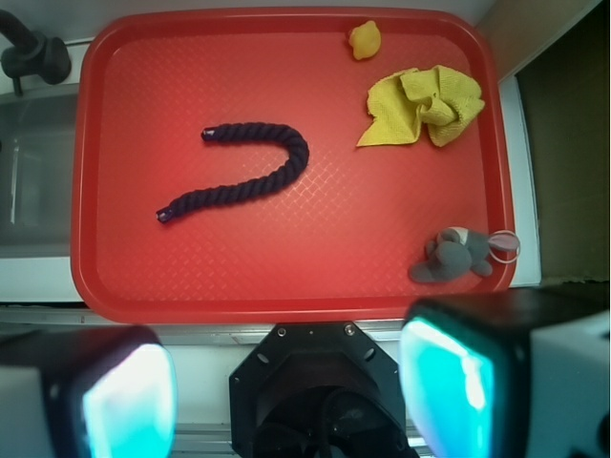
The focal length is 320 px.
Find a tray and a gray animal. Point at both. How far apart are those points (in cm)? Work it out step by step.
Tray: at (286, 258), depth ≈ 29.4 cm
Gray animal: at (454, 256), depth ≈ 25.0 cm
Offset across the image ≈ 13.6 cm
Depth offset = 29.4 - 25.0 = 4.4 cm
Distance = sqrt(offset across the image^2 + depth offset^2) = sqrt(13.6^2 + 4.4^2) = 14.3 cm
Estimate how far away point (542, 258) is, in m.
0.303
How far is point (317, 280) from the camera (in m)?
0.294
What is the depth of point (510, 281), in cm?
28.5
